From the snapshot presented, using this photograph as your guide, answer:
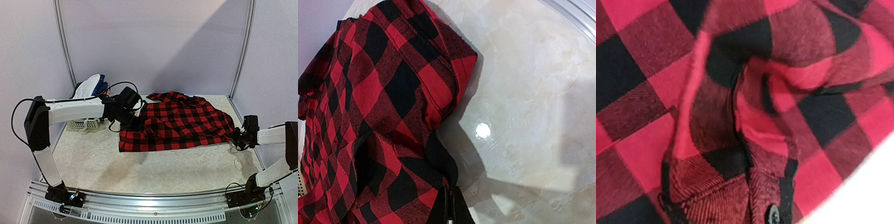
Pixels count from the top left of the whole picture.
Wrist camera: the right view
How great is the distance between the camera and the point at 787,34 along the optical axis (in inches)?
5.74

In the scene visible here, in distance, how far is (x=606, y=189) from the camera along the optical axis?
6.18 inches

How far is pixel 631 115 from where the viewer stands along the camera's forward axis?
0.165 metres

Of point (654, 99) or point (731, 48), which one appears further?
point (654, 99)

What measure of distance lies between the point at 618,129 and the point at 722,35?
85 millimetres

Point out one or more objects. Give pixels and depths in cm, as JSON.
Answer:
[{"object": "small dark button", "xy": [772, 218], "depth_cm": 11.4}]

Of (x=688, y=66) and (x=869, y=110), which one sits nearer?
(x=688, y=66)

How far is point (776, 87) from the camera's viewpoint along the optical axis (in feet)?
0.611

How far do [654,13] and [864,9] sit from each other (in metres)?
0.161

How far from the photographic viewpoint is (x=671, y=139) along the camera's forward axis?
0.167m

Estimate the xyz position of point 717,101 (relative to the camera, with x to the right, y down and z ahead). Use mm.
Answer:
(-14, -6, 147)

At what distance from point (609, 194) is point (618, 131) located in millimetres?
39

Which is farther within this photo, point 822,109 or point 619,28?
point 822,109

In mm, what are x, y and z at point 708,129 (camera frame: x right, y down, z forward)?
(-18, 8, 141)

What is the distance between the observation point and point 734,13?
138 millimetres

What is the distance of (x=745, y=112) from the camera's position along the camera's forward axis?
0.163 meters

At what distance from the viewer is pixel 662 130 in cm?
16.9
